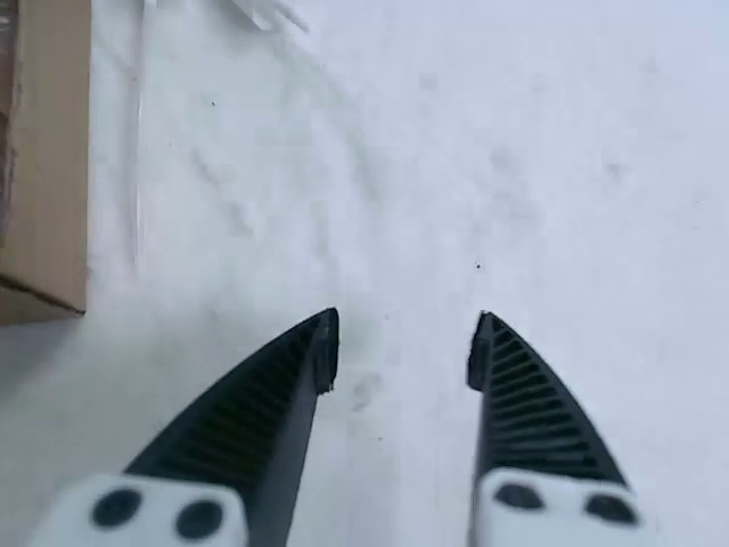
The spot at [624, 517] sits 7.5 cm from the camera.
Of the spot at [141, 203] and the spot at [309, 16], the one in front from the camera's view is the spot at [141, 203].
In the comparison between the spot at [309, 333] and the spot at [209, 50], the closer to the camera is the spot at [309, 333].
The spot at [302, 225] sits 21.5 cm from the camera.
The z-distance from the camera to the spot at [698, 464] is 21.7 cm.
